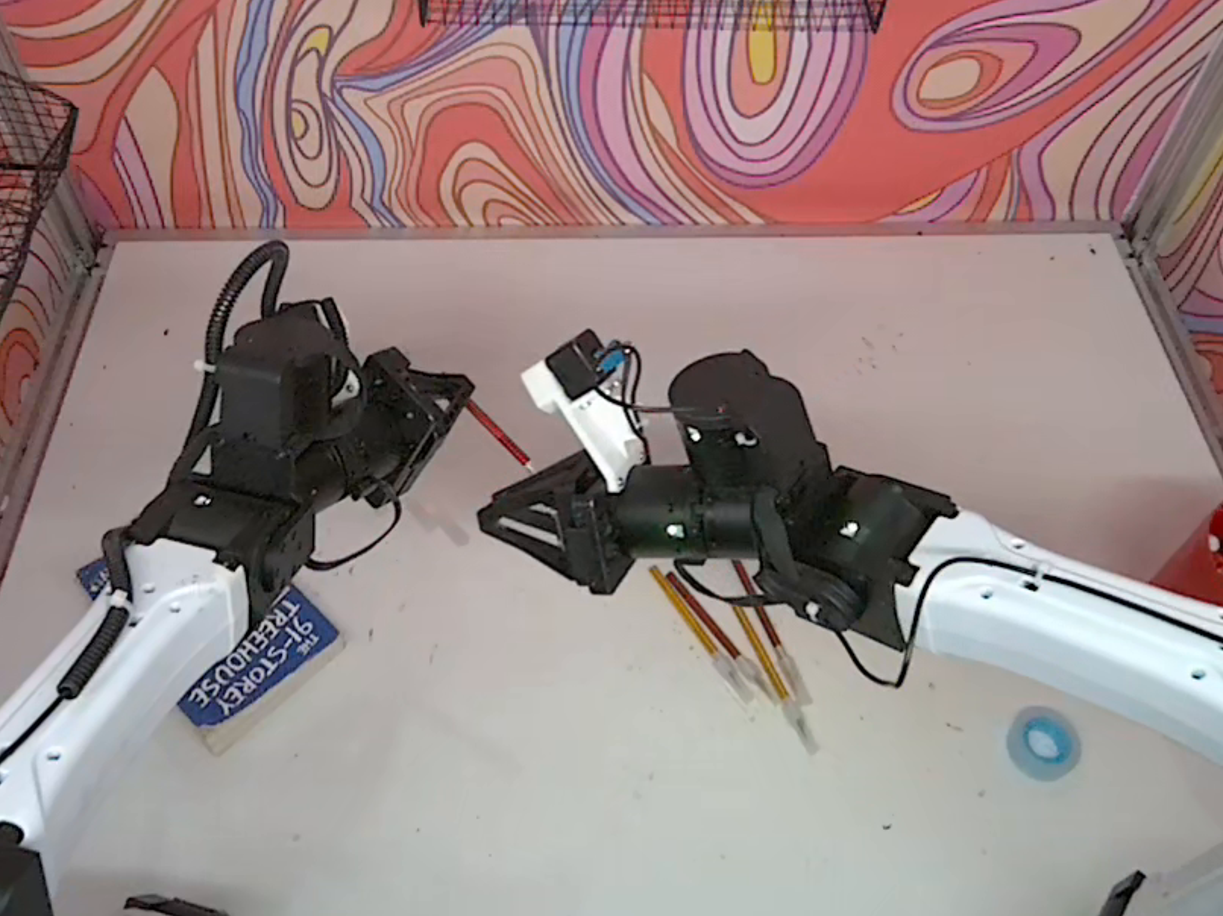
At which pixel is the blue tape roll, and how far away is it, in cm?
(1043, 742), 87.3 cm
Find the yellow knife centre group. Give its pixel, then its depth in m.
(729, 672), 0.903 m
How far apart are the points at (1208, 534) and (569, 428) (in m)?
0.518
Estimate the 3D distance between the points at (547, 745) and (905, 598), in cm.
42.9
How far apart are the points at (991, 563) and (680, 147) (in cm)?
74.0
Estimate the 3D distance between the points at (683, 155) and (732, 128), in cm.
6.0
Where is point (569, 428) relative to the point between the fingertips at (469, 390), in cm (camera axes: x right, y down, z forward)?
7.4, 1.5, -16.0
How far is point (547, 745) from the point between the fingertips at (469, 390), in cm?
29.8
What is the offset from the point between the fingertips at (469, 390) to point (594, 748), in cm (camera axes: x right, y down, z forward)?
9.4, 28.5, 5.3
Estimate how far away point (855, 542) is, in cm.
58.2
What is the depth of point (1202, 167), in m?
1.175
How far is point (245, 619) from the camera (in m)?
0.587
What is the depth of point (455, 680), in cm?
90.8
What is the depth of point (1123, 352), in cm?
113.4
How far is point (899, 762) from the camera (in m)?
0.863
